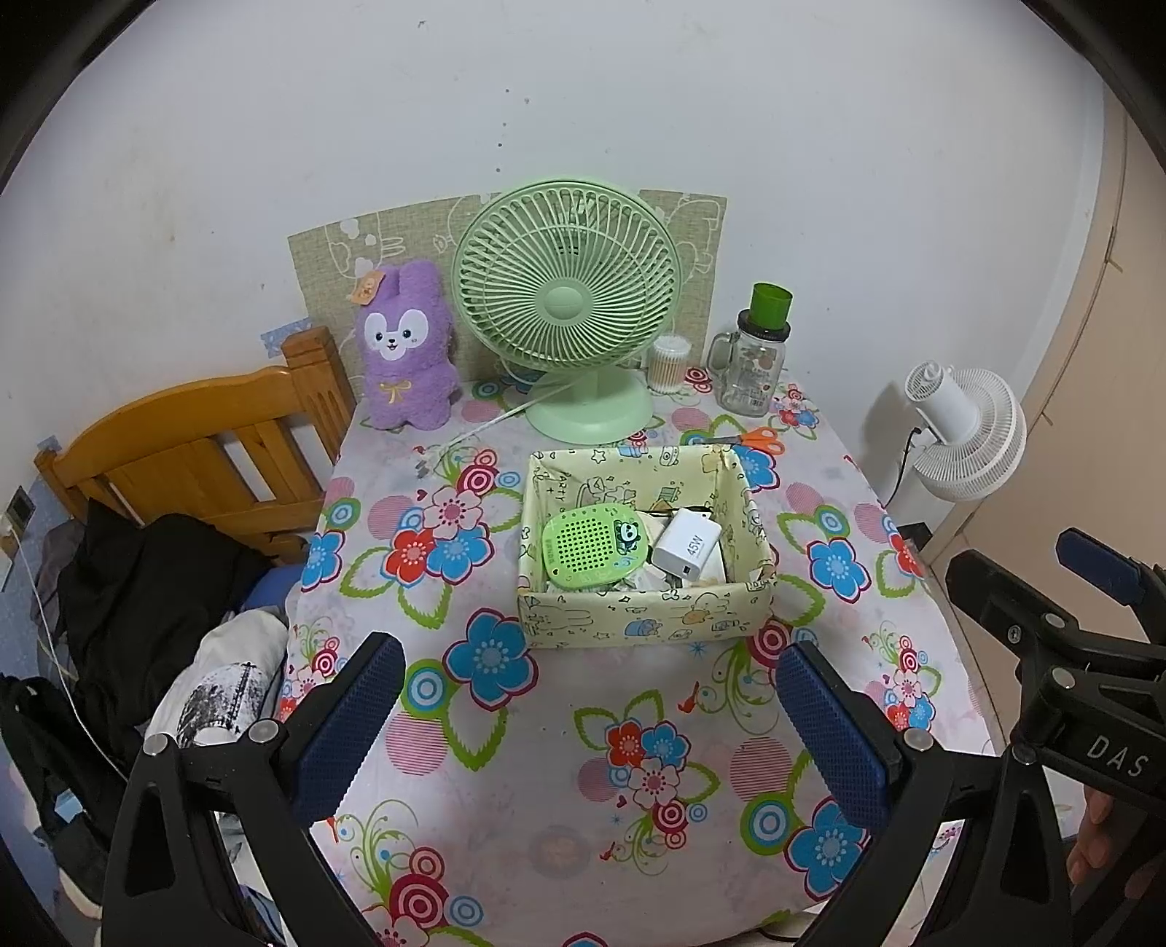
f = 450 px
Prompt: Seen from the camera, is the motion right or left when the hand shifts sideways from where the green desk fan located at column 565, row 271 is to where the green lid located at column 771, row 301 is?
Response: Right

Prompt: If the green lid tows the green desk fan behind it, which way is the pair heading in the image, right or left?
Response: Right

Prompt: A curtain is lowered over the photo from its top edge. Which of the green desk fan or the white charger block located at column 682, row 551 gets covered first?
Response: The green desk fan

